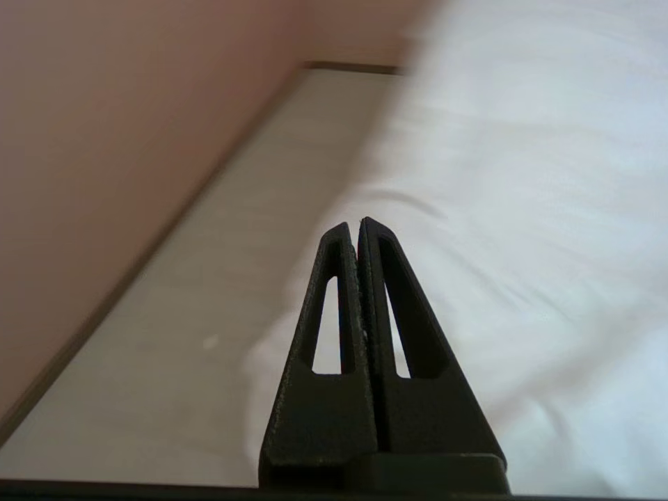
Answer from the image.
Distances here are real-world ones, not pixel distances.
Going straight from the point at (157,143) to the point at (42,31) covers 0.4m.
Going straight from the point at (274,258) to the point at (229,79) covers 0.7m.
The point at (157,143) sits 1.3m from the camera.
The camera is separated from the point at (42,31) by 0.9m.
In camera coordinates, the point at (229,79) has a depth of 1.7m.
